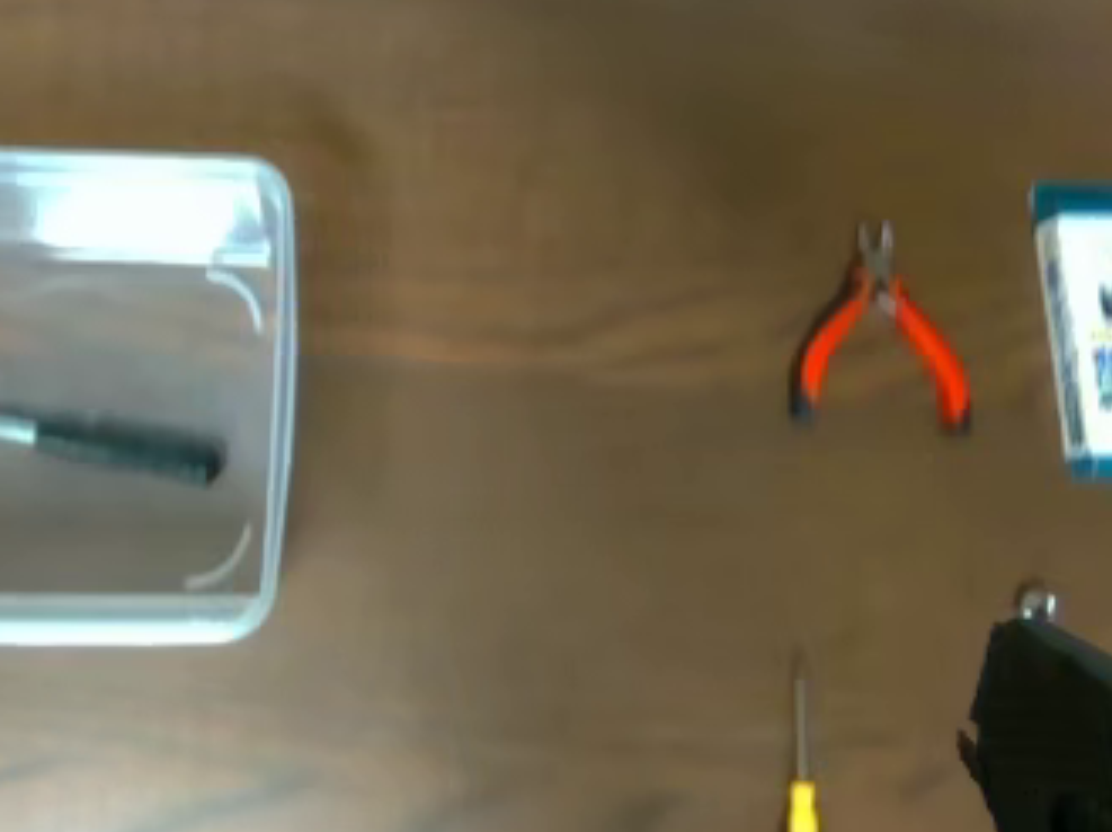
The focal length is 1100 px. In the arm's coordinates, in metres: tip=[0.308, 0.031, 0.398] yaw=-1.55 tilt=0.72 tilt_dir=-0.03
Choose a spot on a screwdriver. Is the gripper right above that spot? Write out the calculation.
Screwdriver: at (802, 803)
Where the gripper would land: (401, 654)
Offset right in the picture: about 0.173 m
Offset up in the picture: about -0.061 m
Picture right, in the arm's axes = (cos(yaw), sin(yaw)) = (cos(-1.55), sin(-1.55)) = (0.021, -1.000)
Picture up, in the arm's axes = (-sin(yaw), cos(yaw)) = (1.000, 0.021)
Move = offset right * picture right + offset up * picture up = 0.173 * (0.021, -1.000) + (-0.061) * (1.000, 0.021) = (-0.057, -0.174) m
Goal = tip + move = (0.308, 0.031) + (-0.057, -0.174) = (0.251, -0.143) m
Length of the move = sqrt((-0.057)^2 + (-0.174)^2) = 0.183 m
Lined up (within 0.02 m)? 0.183 >= 0.02, so no
